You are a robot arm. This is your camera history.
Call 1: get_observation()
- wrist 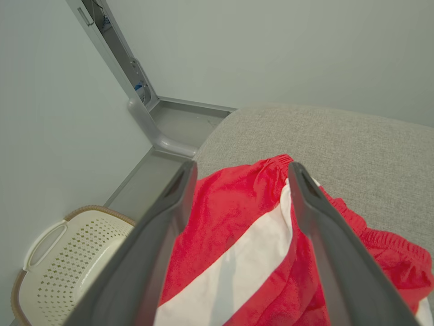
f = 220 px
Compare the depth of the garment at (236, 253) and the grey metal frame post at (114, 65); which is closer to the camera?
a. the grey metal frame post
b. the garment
b. the garment

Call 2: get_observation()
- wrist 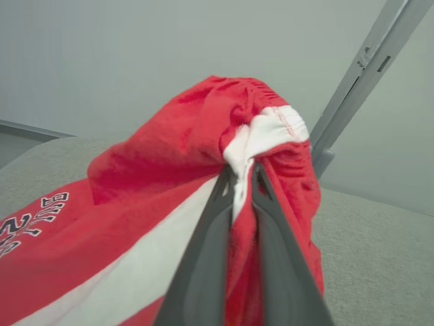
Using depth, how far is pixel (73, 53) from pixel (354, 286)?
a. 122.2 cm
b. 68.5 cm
b. 68.5 cm

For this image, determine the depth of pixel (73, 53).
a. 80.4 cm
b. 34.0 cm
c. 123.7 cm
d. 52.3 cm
d. 52.3 cm

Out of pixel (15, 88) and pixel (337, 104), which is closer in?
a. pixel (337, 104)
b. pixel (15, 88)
a. pixel (337, 104)

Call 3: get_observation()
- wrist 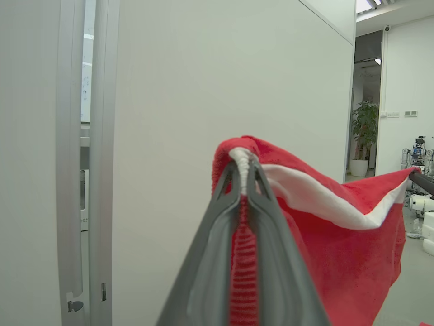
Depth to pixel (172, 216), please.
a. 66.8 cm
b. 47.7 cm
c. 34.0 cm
b. 47.7 cm

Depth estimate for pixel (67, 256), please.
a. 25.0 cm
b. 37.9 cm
b. 37.9 cm

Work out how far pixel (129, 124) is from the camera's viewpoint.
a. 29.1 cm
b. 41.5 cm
b. 41.5 cm

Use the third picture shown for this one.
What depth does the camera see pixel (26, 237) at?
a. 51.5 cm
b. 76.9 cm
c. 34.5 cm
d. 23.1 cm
c. 34.5 cm

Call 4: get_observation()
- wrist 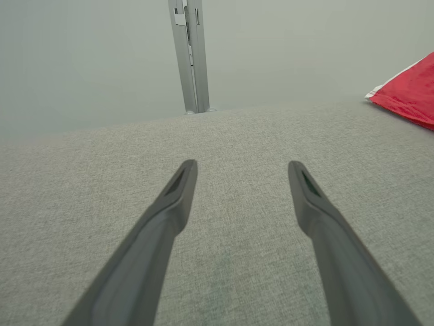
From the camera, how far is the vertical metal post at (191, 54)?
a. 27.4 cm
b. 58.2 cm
b. 58.2 cm

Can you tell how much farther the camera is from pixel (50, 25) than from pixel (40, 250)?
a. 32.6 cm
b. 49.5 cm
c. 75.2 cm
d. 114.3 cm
a. 32.6 cm

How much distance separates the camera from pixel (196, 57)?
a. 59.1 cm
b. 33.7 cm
a. 59.1 cm

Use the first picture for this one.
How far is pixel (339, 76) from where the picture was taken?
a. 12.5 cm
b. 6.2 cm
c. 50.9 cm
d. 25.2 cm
c. 50.9 cm

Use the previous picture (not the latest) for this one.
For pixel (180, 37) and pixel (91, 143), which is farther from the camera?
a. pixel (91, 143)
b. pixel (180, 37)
b. pixel (180, 37)

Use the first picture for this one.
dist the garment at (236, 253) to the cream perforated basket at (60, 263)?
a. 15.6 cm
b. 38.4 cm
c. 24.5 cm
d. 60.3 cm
d. 60.3 cm

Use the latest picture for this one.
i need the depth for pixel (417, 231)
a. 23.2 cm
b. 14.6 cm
b. 14.6 cm

